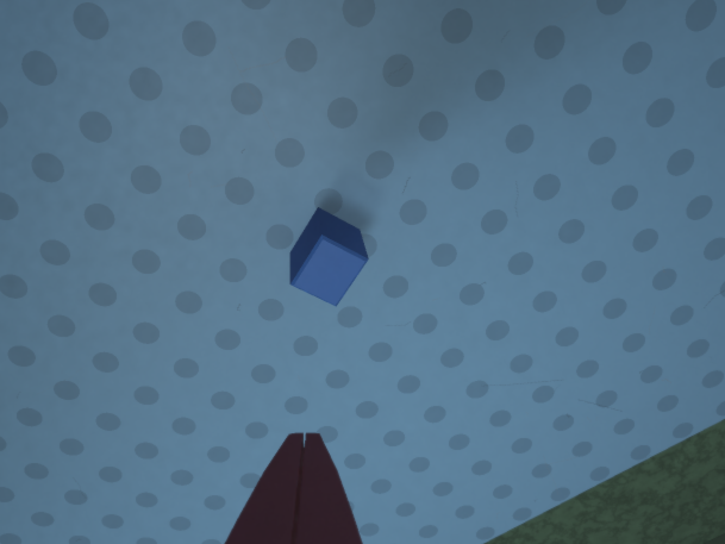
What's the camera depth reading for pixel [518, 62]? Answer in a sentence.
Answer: I'd estimate 27.9 cm.
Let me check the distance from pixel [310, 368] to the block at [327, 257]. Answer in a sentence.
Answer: I get 11.0 cm.
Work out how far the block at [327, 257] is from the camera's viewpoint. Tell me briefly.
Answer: 27.0 cm, roughly.
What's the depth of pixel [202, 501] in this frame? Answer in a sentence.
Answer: It's roughly 39.9 cm from the lens.
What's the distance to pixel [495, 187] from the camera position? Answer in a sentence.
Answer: The depth is 30.9 cm.
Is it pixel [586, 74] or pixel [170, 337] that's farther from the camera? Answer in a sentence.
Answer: My answer is pixel [170, 337].
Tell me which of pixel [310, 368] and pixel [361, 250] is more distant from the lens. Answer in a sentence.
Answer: Pixel [310, 368] sits farther back.
